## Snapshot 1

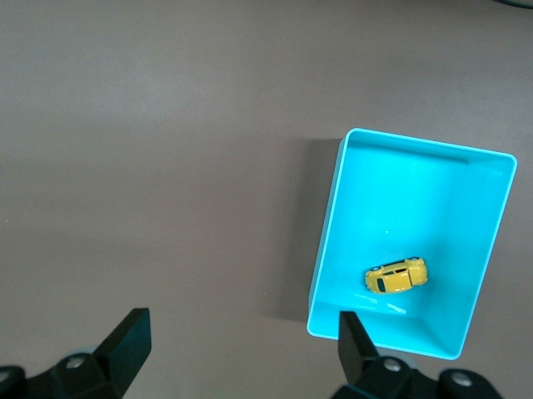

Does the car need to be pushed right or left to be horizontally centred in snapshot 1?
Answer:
left
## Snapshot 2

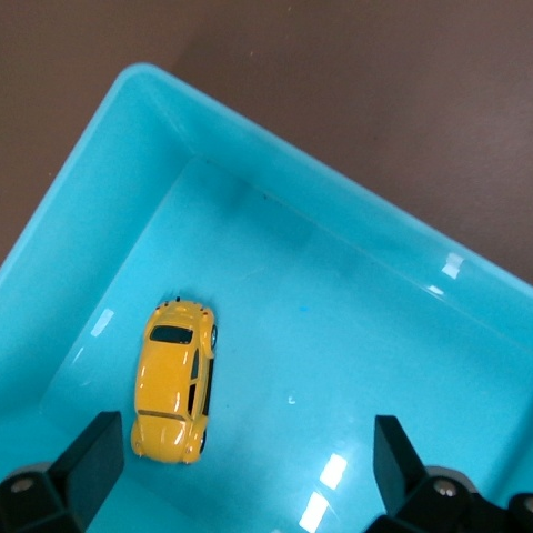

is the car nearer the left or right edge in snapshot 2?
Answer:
left
